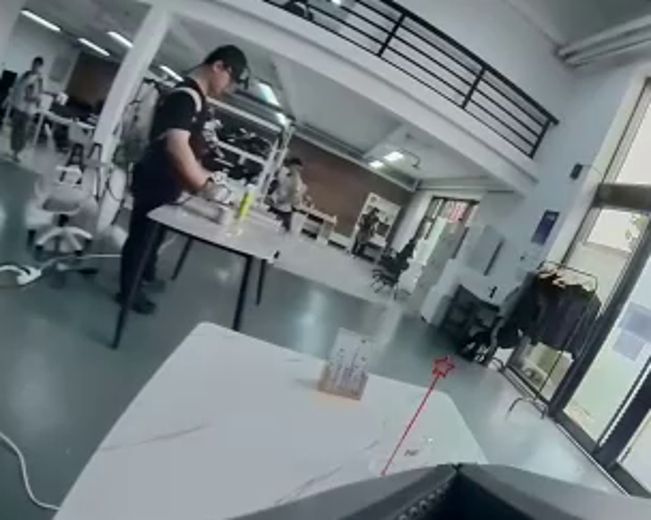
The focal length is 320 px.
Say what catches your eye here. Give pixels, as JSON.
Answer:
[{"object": "star stick", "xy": [414, 416]}]

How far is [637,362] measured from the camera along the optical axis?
182.4 cm

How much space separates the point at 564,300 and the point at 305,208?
17.695ft

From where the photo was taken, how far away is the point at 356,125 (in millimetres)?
6007

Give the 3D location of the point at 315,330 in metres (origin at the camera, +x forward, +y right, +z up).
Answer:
(2.964, -0.101, -0.630)

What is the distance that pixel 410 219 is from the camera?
260.04 inches

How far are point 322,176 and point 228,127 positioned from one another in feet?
9.172

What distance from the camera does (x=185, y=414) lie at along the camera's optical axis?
51.6 cm

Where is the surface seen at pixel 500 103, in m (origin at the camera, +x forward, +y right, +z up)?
(4.031, 2.307, 2.356)

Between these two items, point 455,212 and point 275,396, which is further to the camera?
point 455,212

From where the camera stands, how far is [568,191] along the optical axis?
3205 mm

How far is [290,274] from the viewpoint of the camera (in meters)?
4.439

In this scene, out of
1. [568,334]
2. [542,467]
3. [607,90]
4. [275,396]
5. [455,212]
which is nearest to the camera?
[275,396]

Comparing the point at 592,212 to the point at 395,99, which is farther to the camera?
the point at 395,99

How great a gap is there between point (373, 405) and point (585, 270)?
11.582 feet

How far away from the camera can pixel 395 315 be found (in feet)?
14.416

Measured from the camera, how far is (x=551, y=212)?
3.381m

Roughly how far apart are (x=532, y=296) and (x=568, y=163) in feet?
6.714
